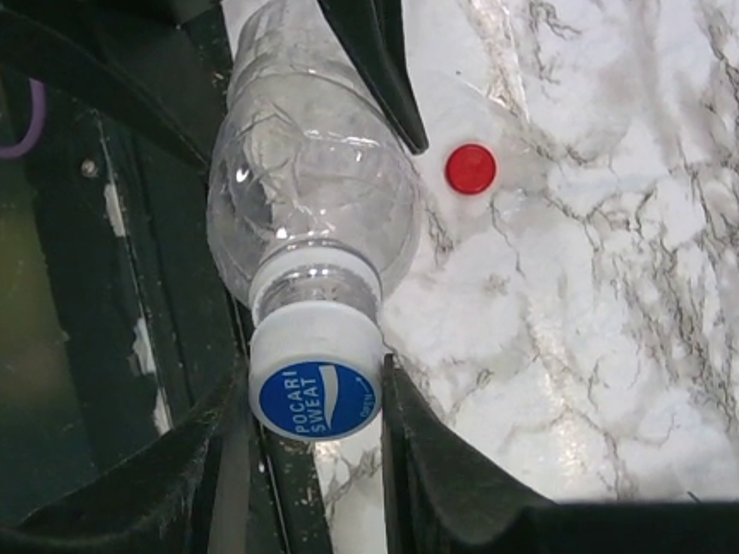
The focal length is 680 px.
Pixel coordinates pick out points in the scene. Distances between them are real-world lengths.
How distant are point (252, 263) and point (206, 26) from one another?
12.82 inches

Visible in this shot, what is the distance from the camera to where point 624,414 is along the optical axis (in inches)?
17.37

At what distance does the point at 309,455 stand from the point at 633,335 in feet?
0.754

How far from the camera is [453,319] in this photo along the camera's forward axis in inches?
17.51

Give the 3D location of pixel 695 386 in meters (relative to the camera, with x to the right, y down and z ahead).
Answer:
(0.209, 0.071, 0.436)

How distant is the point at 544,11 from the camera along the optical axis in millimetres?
421

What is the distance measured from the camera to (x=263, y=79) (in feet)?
0.641

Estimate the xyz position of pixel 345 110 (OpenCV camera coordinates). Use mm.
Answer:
(-7, -47, 191)

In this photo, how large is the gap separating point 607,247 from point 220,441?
1.241ft

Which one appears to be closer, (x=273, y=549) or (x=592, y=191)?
(x=273, y=549)

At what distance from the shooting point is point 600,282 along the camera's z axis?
43.4 centimetres

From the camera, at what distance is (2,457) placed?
480mm

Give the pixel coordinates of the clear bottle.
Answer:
(309,203)

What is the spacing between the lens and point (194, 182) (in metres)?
0.452

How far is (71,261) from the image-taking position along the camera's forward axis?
18.14 inches

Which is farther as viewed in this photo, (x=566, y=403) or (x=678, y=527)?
(x=566, y=403)

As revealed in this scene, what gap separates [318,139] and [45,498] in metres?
0.423

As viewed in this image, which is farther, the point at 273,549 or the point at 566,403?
the point at 566,403
